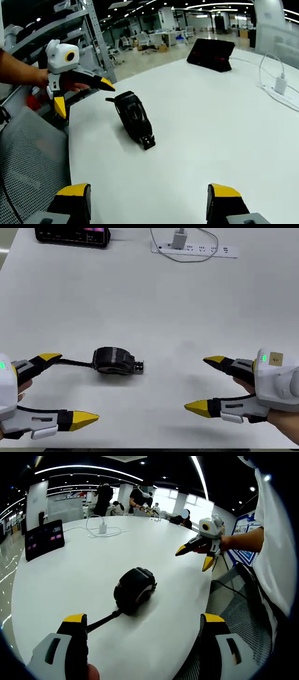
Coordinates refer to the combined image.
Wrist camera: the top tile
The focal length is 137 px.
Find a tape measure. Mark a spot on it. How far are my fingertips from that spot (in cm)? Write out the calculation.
Where the fingertips would meet: pixel (153, 180), depth ≈ 12.5 cm
Tape measure: pixel (133, 117), depth ≈ 24.2 cm
Forward = object depth - fingertip depth = 24.2 - 12.5 = 11.7 cm
Right of the fingertips ≈ -3.1 cm
Down from the fingertips ≈ -6.4 cm
Straight-line distance = √(forward² + right² + down²) = √(11.7² + (-3.1)² + (-6.4)²) = 13.7 cm
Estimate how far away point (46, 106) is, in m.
0.851
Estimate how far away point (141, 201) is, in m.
0.169
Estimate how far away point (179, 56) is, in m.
2.973
